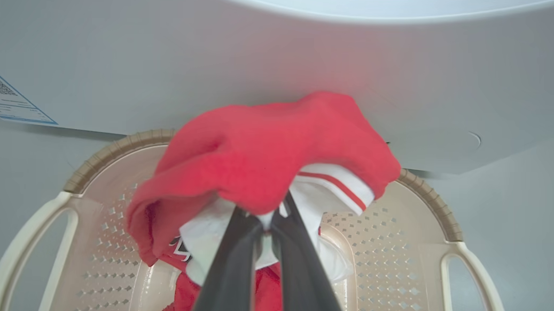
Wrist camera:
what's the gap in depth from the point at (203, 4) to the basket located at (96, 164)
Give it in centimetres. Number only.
3.1
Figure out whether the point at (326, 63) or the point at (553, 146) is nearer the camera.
point at (326, 63)
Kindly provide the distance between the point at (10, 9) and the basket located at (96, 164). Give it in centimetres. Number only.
10.2
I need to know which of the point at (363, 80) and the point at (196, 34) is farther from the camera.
point at (363, 80)
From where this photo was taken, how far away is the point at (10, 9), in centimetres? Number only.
13.7
